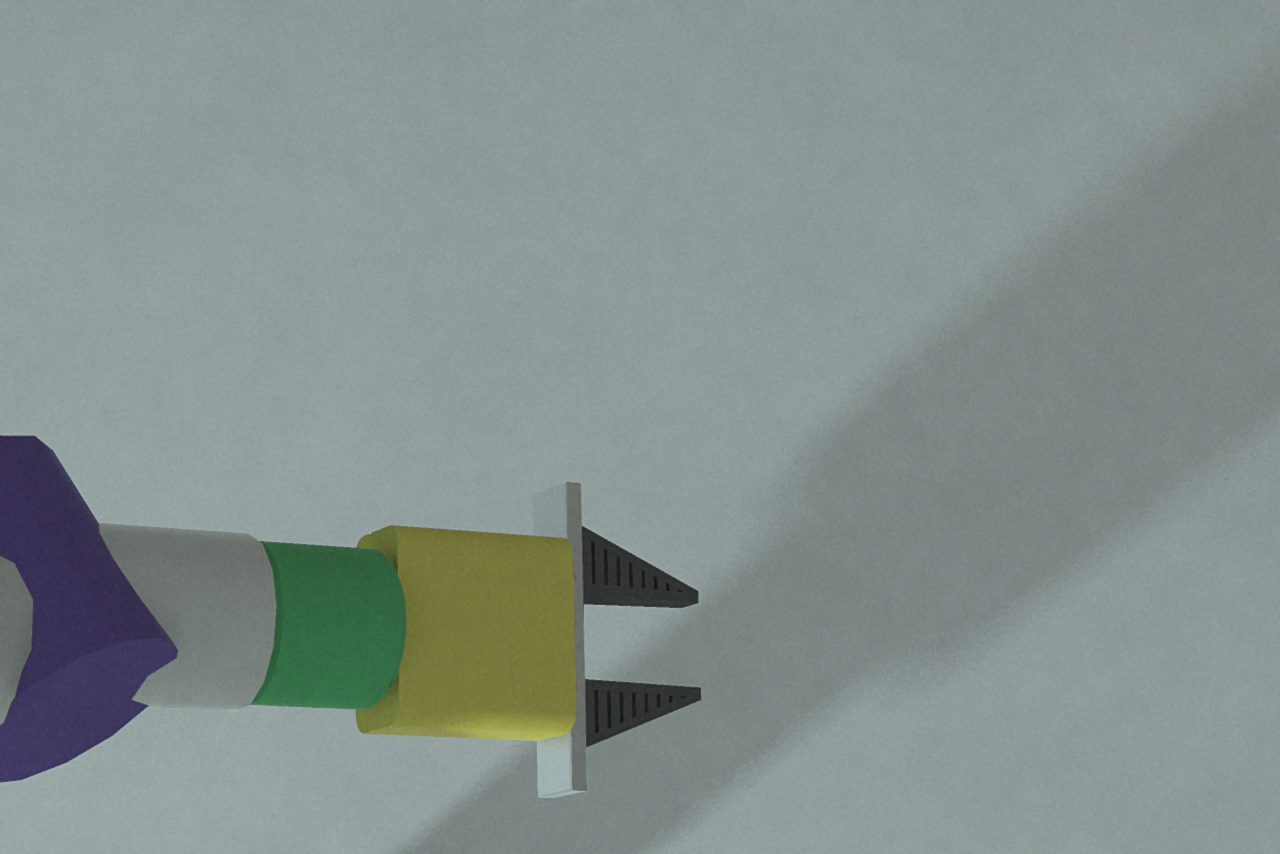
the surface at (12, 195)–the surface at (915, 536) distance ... 0.40 m
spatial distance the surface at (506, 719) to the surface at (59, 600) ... 0.15 m
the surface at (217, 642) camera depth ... 0.94 m
